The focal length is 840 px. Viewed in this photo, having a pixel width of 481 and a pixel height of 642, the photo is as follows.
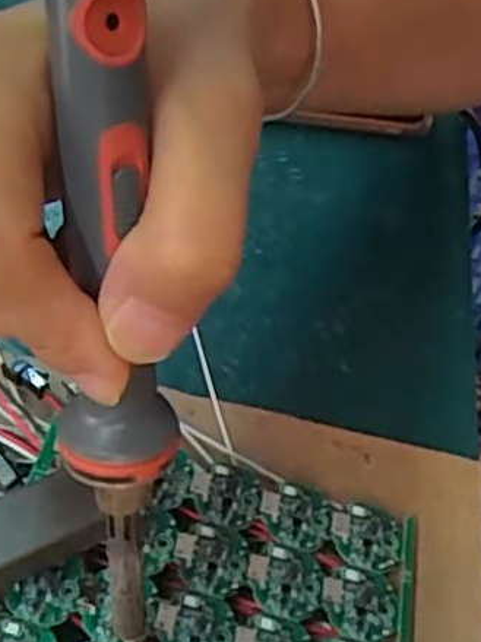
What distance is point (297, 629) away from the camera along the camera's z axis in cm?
24.4

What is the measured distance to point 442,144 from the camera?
402 millimetres

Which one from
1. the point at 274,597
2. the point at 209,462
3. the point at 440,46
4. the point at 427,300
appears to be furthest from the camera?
the point at 427,300

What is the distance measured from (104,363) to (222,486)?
0.112 metres

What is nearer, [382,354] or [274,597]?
[274,597]

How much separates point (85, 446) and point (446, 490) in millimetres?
150

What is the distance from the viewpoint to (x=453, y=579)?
26.9cm

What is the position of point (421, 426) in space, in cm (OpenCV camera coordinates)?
(6.4, 3.7, 30.5)

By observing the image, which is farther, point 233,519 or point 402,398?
point 402,398

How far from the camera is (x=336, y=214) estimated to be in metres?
0.378

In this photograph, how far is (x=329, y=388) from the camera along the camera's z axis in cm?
31.4

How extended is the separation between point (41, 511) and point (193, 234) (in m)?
0.111

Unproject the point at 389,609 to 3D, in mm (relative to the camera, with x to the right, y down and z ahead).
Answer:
(43, 84, 254)

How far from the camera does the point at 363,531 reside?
0.267 meters

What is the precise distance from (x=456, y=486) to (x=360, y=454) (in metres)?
0.033

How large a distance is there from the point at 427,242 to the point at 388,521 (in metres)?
0.144

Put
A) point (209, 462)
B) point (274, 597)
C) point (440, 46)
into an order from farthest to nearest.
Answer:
point (440, 46)
point (209, 462)
point (274, 597)

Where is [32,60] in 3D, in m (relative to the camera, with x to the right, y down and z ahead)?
(-0.040, -0.050, 0.155)

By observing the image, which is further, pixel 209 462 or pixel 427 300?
pixel 427 300

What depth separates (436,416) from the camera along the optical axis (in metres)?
0.308

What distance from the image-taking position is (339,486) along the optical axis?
28.6 cm

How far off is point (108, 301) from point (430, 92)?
0.699 ft

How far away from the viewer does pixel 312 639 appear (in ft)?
0.797
